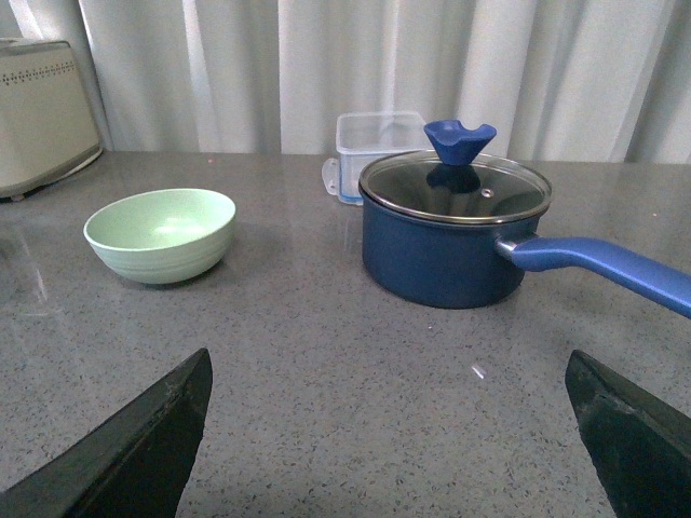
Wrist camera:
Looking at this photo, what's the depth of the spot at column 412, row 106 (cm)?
~71.2 centimetres
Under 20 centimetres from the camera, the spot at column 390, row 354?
no
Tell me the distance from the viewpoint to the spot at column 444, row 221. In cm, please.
~33.0 centimetres
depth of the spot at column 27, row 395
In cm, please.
~29.4 centimetres
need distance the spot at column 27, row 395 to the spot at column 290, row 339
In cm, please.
~18.5 centimetres
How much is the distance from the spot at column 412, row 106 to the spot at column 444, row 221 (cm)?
~44.7 centimetres
